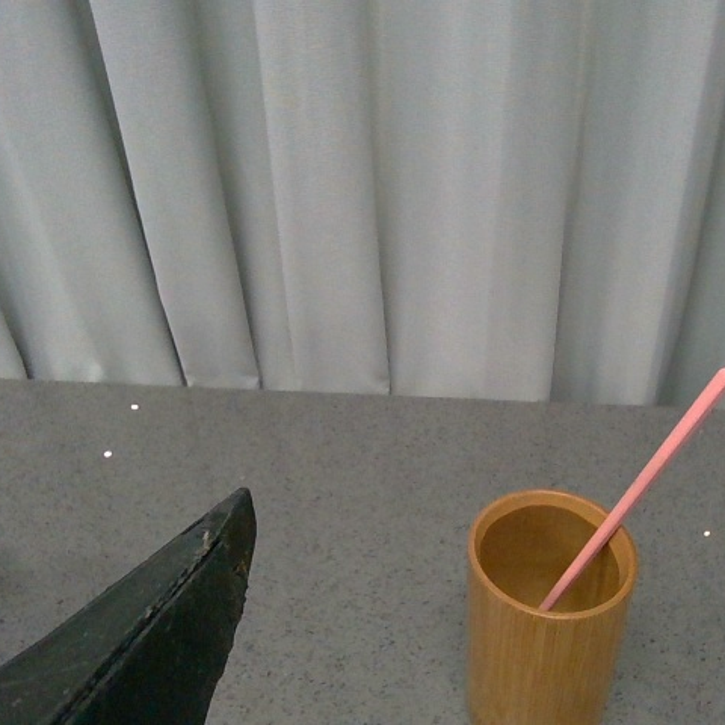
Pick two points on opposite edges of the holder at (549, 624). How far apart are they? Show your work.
True size ≈ 7.5 cm
Edges: (469, 606), (628, 608)
Size in the image = √((628 − 469)² + (608 − 606)²) = 159 px
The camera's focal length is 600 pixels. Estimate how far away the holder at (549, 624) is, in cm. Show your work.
Depth = focal length × true size / size in the image = 600 × 7.5 / 159 = 28.3 cm
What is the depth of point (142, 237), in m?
0.57
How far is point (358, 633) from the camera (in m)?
0.40
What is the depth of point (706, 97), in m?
0.49
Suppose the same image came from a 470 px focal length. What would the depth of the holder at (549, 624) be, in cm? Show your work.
Depth = focal length × true size / size in the image = 470 × 7.5 / 159 = 22.2 cm
